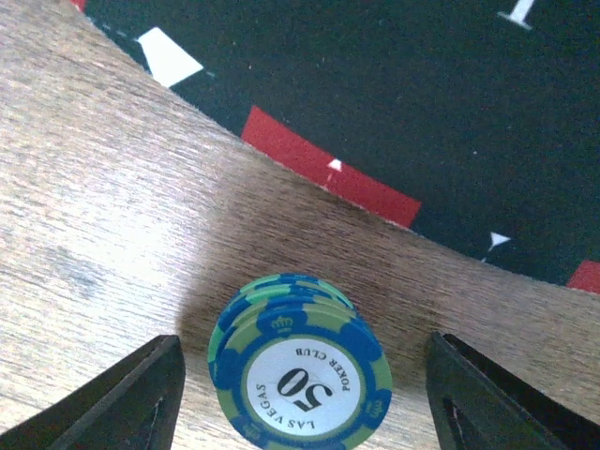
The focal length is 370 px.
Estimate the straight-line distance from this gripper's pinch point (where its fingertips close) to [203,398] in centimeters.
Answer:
3.3

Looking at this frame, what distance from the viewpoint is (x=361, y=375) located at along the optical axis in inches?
3.11

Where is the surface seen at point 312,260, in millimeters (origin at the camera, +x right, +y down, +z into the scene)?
(4, 9, 92)

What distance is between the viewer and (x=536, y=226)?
84 millimetres

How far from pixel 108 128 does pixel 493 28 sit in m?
0.088

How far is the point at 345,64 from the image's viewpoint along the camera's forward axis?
0.078 meters

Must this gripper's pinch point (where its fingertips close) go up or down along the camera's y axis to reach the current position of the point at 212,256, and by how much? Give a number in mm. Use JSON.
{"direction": "up", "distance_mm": 26}

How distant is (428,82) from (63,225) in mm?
95

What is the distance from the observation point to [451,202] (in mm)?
84

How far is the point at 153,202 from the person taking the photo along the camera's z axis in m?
0.090

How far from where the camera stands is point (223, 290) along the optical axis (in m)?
0.095

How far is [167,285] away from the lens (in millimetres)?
96

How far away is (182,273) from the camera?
0.310 ft

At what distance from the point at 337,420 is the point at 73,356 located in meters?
0.076

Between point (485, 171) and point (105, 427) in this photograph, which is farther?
point (485, 171)

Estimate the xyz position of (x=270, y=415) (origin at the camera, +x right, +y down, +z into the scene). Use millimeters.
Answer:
(-6, 43, 82)

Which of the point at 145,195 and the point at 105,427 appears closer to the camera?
the point at 105,427

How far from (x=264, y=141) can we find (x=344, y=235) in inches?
1.17

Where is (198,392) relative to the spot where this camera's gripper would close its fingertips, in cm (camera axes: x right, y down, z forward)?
(-3.0, 1.3, 0.8)

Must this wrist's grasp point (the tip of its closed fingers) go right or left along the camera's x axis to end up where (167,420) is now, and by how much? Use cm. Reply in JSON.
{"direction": "left", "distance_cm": 3.2}

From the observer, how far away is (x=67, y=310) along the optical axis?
9.9 cm

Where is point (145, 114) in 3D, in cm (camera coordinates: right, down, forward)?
(-3.6, -2.6, 8.5)

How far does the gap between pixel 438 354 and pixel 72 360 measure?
0.325ft

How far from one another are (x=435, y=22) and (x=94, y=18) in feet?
0.238
